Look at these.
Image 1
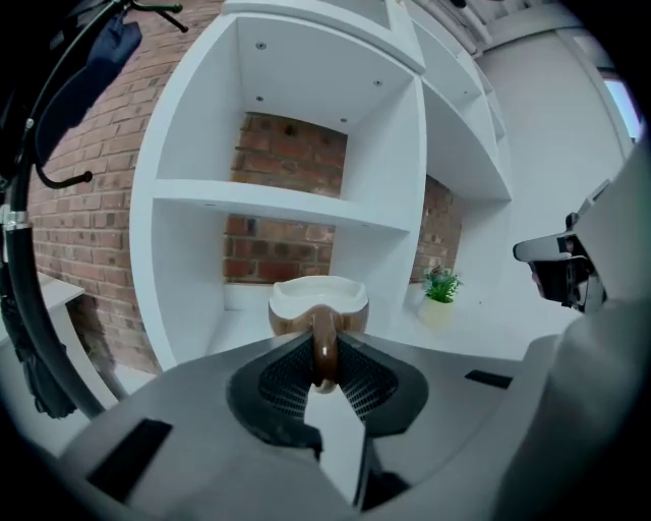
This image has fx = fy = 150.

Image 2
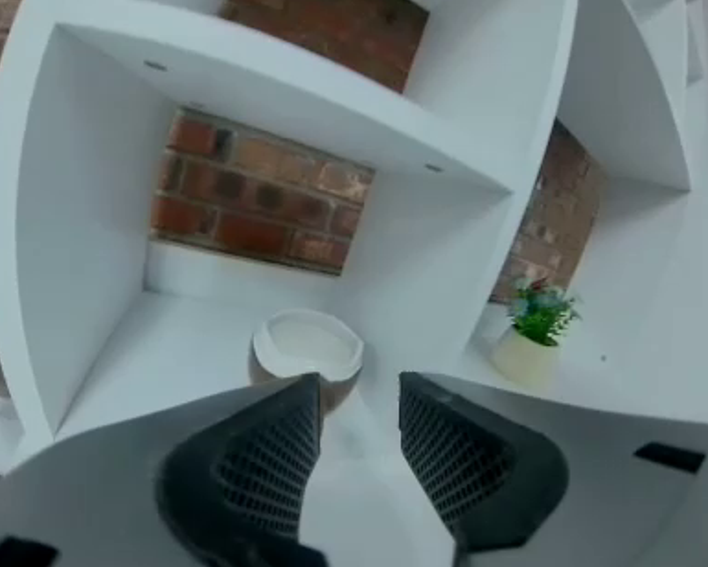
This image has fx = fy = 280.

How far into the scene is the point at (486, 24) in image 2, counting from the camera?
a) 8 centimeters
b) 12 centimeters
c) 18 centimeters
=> c
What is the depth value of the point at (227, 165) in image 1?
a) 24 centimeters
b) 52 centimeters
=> a
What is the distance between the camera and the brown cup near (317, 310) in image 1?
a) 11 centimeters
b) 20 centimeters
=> a
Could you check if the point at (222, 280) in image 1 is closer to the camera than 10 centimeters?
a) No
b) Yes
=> a
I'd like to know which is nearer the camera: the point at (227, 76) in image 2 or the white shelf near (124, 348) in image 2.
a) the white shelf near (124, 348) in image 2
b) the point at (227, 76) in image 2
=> b
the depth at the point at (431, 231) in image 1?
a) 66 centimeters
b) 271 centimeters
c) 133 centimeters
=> a
